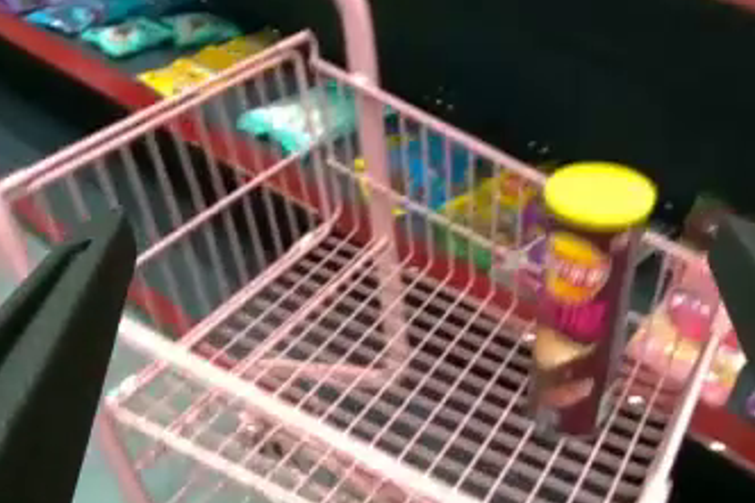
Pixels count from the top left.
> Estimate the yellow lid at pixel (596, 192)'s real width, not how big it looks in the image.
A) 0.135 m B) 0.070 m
B)
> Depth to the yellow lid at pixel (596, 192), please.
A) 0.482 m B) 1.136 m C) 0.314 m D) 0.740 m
A)
